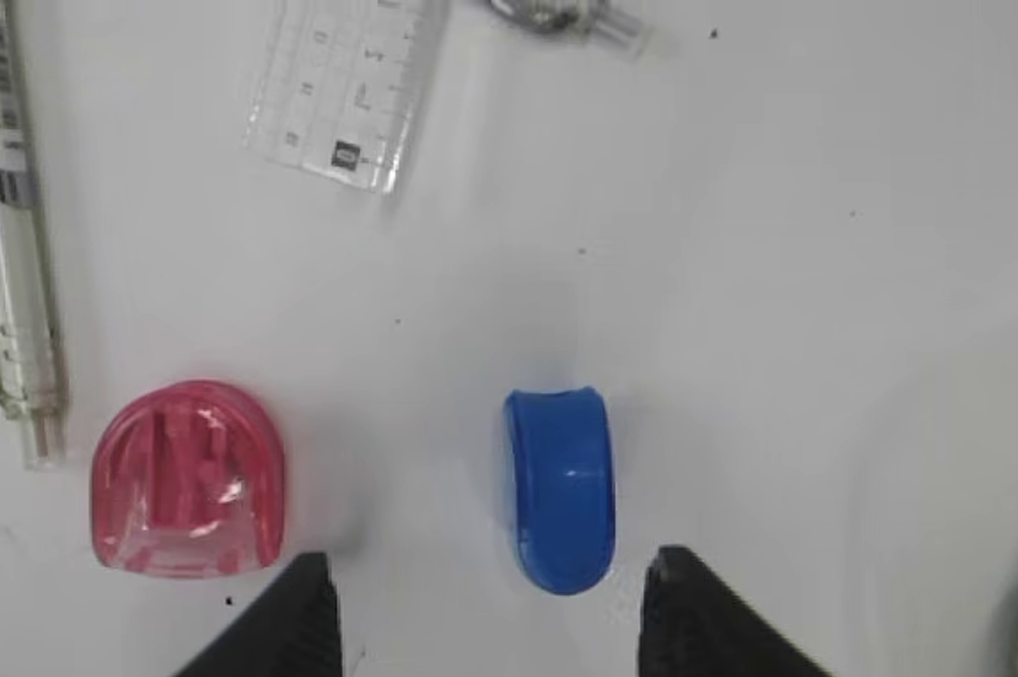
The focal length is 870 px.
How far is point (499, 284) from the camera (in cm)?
19.3
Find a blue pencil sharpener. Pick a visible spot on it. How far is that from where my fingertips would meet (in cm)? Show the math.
Where the fingertips would meet: pixel (486, 574), depth ≈ 12.1 cm
Blue pencil sharpener: pixel (561, 488), depth ≈ 16.4 cm
Forward = object depth - fingertip depth = 16.4 - 12.1 = 4.3 cm
Right of the fingertips ≈ 1.4 cm
Down from the fingertips ≈ -0.7 cm
Distance = √(forward² + right² + down²) = √(4.3² + 1.4² + (-0.7)²) = 4.6 cm
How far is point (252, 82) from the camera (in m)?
0.18
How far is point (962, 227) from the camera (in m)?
0.20
